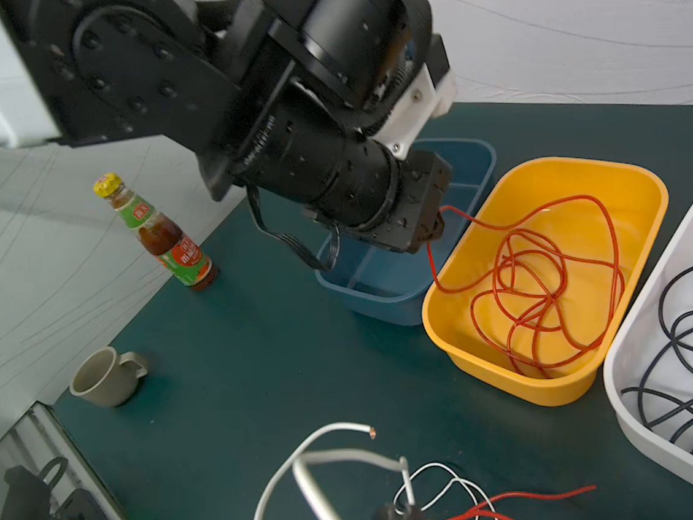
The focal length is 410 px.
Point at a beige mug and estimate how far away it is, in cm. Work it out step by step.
Pixel: (105, 382)
Opposite edges: (85, 360), (133, 393)
Size in the image = √((133 - 85)² + (393 - 360)²) = 58 px
True size ≈ 7.7 cm
Distance from the camera = focal length × true size / size in the image = 410 × 7.7 / 58 = 54.4 cm
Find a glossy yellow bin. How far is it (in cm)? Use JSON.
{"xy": [633, 193], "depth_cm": 43.0}
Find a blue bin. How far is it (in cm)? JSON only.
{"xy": [379, 280], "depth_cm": 53.2}
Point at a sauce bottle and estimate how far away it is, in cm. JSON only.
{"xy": [162, 239], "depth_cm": 57.8}
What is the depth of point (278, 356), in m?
0.516
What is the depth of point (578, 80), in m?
0.599
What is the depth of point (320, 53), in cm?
19.4
